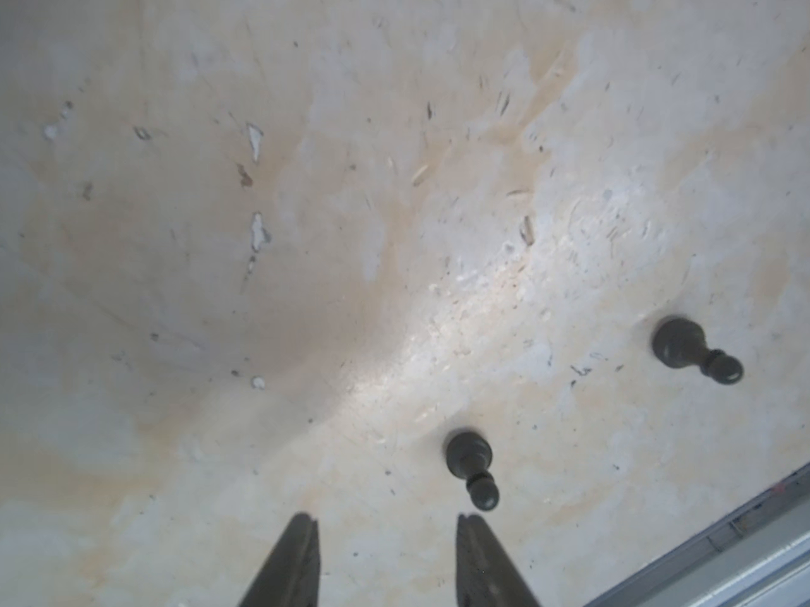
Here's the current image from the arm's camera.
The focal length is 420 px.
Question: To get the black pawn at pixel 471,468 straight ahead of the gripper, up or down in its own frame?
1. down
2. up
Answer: 1. down

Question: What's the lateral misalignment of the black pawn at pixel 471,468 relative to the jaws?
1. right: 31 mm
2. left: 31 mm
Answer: 1. right: 31 mm

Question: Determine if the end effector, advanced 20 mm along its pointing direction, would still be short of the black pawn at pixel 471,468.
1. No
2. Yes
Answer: 2. Yes

